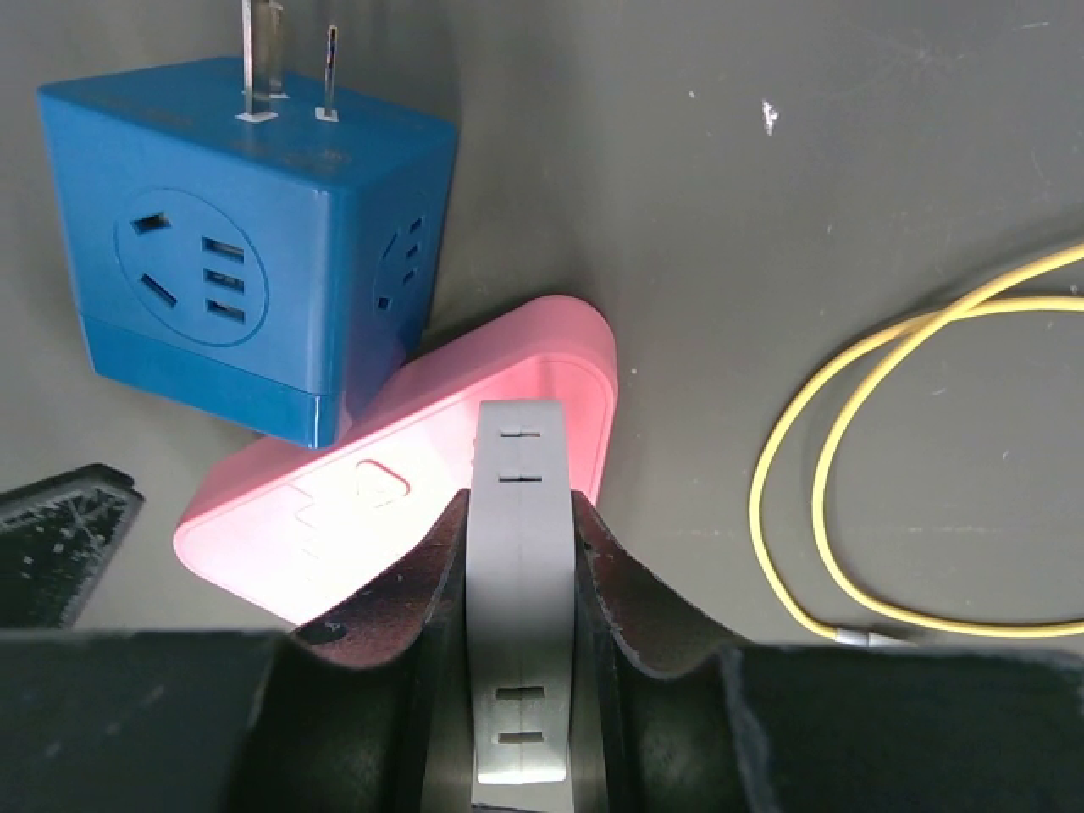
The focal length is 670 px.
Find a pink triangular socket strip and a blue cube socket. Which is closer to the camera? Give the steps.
Pink triangular socket strip: at (292, 525), depth ≈ 17.8 cm
Blue cube socket: at (254, 261), depth ≈ 11.9 cm
Depths: 11.9 < 17.8
Answer: blue cube socket
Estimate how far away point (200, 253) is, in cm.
12.0
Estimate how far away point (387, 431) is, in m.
0.160
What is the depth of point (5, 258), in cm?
20.6
